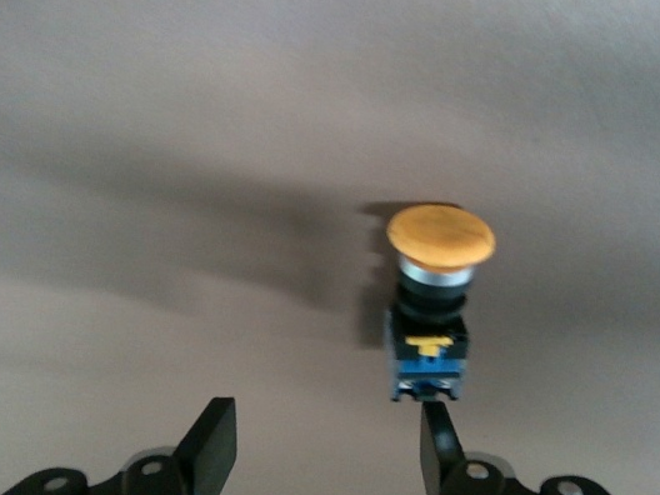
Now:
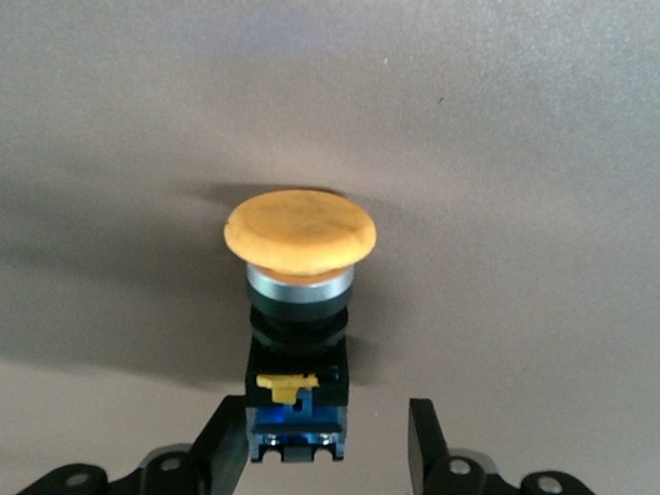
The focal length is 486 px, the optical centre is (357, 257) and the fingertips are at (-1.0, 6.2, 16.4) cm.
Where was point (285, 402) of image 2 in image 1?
[427, 355]
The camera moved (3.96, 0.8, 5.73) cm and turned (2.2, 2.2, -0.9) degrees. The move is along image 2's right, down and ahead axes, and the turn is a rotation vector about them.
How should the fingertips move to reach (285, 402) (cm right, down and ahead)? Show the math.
In image 1: (427, 355)
Lens distortion: small
Without the rotation = (427, 355) rotated by (-2.2, -2.2, 0.9) degrees = (407, 375)
Parallax in x = 407 - 285 = 122 px
Pixels from centre = 407 - 357 = 50 px
Depth = (focal length · move right - pixels from centre · move ahead) / parallax = (486 · 3.96 - 50 · 5.73) / 122 = (1924.56 - 286.5) / 122 = 1638.06 / 122 = 13.4 cm
Right of the camera = (x - centre x) · depth / focal length = (285 - 357) · 13.4 / 486 = -2.0 cm
Down from the camera = (y - centre y) · depth / focal length = (402 - 257) · 13.4 / 486 = 4.0 cm
From the fingertips = (right, down, depth) - fingertips = (-2.0, 4.0, 13.4) - (-1.0, 6.2, 16.4) = (-1.0, -2.2, -3.0) cm
If I closed now, would that point be between the fingertips? no
